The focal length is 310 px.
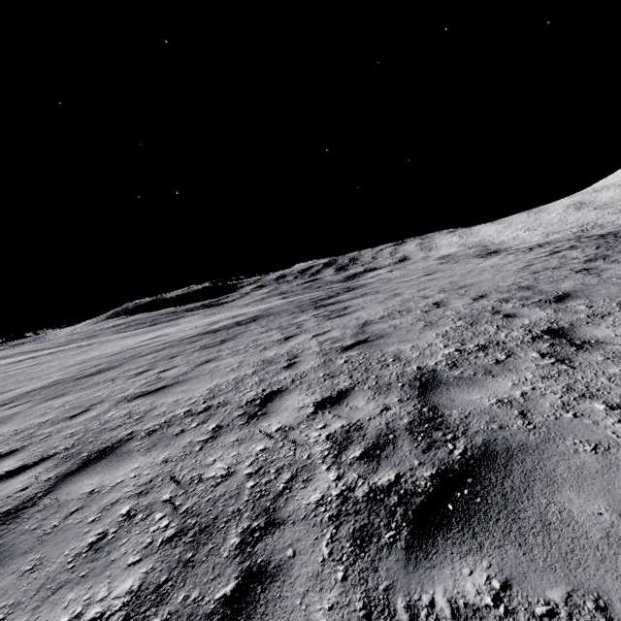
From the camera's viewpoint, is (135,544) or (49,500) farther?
(49,500)

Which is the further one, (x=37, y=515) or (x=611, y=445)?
(x=37, y=515)

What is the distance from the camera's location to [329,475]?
251cm

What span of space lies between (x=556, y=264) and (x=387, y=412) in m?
10.6

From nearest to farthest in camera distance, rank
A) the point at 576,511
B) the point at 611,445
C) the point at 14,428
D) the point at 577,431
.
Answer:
the point at 576,511, the point at 611,445, the point at 577,431, the point at 14,428

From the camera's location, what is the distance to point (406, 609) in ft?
4.85

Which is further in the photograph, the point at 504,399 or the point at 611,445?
the point at 504,399

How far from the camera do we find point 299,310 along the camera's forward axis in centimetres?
1478

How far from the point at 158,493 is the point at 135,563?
74cm

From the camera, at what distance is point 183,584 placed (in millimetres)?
1865

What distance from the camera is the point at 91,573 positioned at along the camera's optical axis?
209cm

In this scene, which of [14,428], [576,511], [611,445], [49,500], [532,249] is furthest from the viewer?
[532,249]

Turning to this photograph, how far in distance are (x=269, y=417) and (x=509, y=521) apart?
2618mm

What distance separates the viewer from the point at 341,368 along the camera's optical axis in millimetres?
4980

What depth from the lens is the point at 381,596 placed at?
5.12ft

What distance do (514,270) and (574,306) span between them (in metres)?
6.78

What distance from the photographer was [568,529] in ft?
5.48

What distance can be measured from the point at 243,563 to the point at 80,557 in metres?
1.33

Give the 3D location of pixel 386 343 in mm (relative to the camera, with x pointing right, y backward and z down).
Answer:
(1414, -5766, 604)

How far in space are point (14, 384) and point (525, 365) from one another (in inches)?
682

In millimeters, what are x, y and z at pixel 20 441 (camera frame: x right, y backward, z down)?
(-4788, -5133, 2157)

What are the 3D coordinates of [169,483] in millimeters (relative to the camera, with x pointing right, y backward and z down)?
(-1328, -2920, 1629)

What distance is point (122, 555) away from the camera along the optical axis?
2188mm
